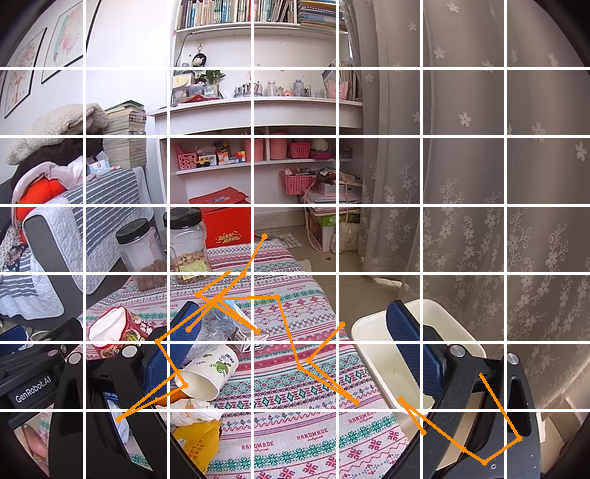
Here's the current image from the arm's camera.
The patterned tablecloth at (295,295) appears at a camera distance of 47.3cm.
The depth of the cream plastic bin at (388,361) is 41.2cm.
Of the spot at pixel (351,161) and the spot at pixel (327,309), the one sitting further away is the spot at pixel (351,161).
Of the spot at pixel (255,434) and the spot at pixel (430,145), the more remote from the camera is the spot at pixel (430,145).
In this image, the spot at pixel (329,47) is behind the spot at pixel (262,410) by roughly 79.8cm.
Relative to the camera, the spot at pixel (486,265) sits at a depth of 43.6cm.
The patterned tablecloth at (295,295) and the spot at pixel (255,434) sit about 30.0cm from each other.
